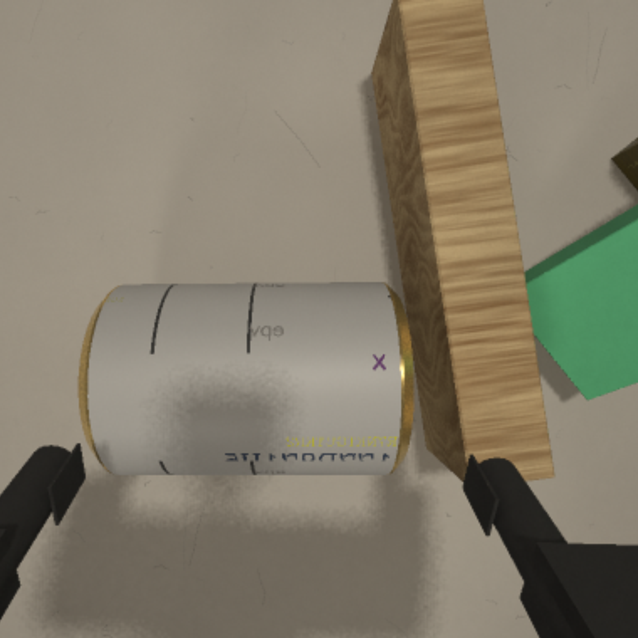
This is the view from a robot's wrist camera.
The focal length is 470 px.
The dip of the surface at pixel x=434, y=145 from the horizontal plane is 0°.
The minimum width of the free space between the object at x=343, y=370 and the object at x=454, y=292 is 1.3 centimeters.
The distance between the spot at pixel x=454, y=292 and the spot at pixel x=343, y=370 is 5.1 centimeters.
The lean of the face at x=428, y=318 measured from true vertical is 0°.
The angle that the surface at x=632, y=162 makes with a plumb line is 0°.
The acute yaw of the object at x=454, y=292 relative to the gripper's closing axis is 80°.
